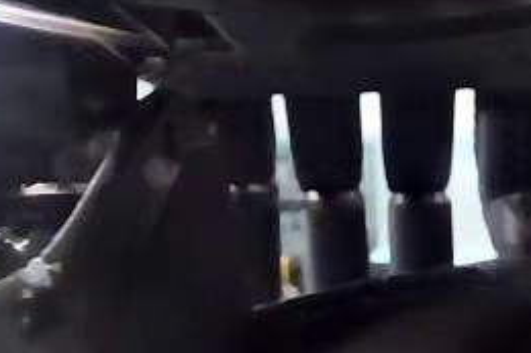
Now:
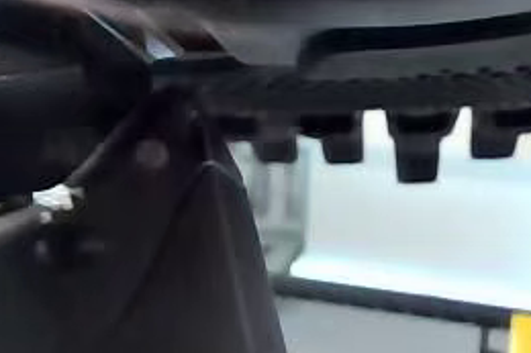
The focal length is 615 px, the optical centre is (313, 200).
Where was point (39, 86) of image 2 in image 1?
moved
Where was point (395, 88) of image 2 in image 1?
on the gripper
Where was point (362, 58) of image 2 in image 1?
on the gripper
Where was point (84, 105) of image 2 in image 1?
moved
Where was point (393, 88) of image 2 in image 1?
on the gripper
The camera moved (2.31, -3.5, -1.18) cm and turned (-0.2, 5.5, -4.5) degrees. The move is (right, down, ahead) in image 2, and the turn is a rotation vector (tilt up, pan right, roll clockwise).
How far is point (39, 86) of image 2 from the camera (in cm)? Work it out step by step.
Match in image 1: it moved, so can't triangulate
Depth by eye: about 6.6 cm
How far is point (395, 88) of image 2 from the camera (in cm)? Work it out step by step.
Match in image 1: it moves with the camera, so can't triangulate
Depth by eye: about 7.9 cm
